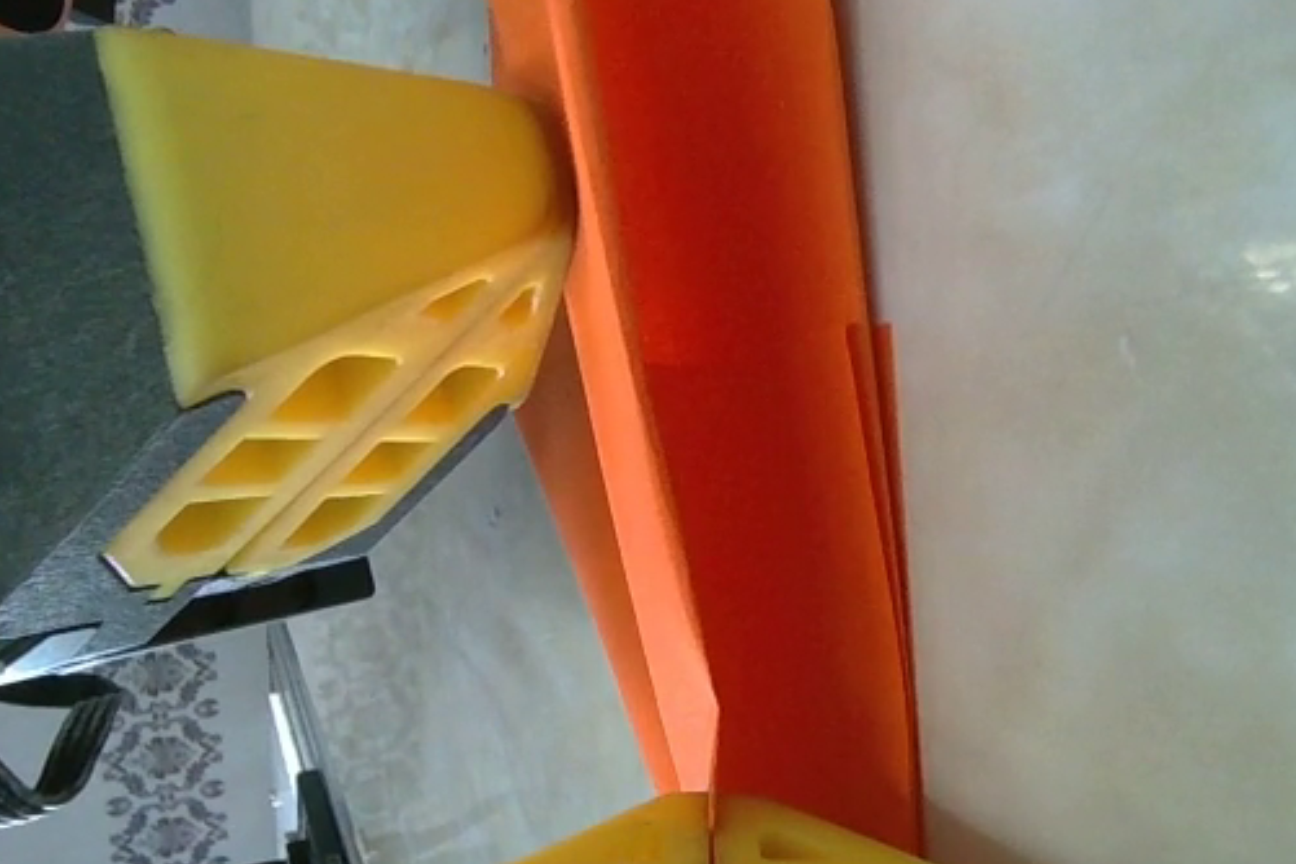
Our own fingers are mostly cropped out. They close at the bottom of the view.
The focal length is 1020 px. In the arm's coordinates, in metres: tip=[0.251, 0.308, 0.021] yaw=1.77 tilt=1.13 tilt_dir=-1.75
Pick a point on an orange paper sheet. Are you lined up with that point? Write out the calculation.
Orange paper sheet: at (710, 407)
Where the gripper would land if it went straight down: (824, 819)
Gap right in the picture ≈ 0.001 m
Gap up in the picture ≈ 0.041 m
Picture right, in the arm's axes = (cos(yaw), sin(yaw)) = (cos(1.77), sin(1.77)) = (-0.198, 0.980)
Picture up, in the arm's axes = (-sin(yaw), cos(yaw)) = (-0.980, -0.198)
Move = gap right · picture right + gap up · picture up = 0.001 · (-0.198, 0.980) + 0.041 · (-0.980, -0.198) = (-0.040, -0.007) m
Target = tip + move = (0.251, 0.308) + (-0.040, -0.007) = (0.211, 0.301) m
Distance to move = √((-0.040)² + (-0.007)²) = 0.041 m
Lined up (within 0.02 m)? 0.041 ≥ 0.02, so no
